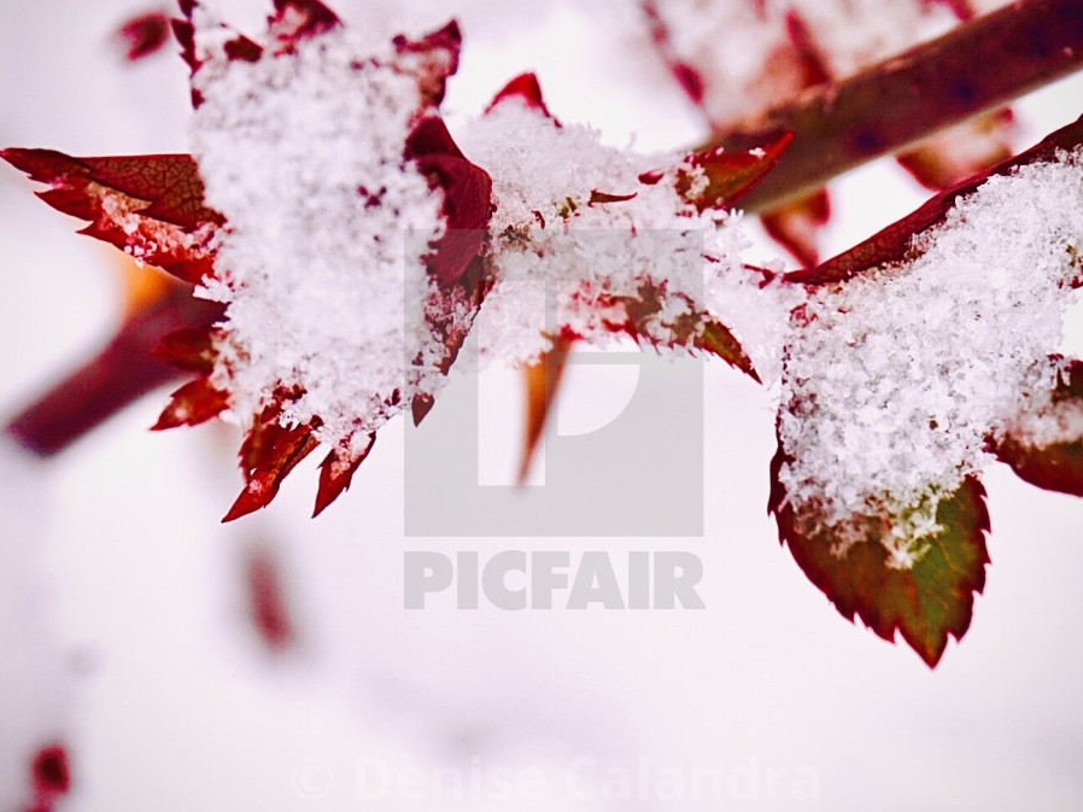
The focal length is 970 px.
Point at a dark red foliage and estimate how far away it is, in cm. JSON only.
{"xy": [896, 588], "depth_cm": 5.7}
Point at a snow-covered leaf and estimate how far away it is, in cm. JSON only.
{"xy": [1047, 149], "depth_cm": 5.3}
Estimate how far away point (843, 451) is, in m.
0.055
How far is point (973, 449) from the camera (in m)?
0.056
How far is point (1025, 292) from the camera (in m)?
0.055
